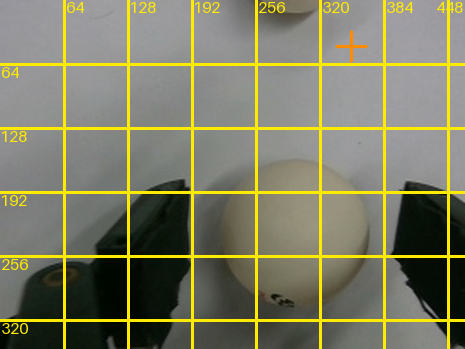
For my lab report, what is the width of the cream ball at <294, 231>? Best guess: 3.7 cm.
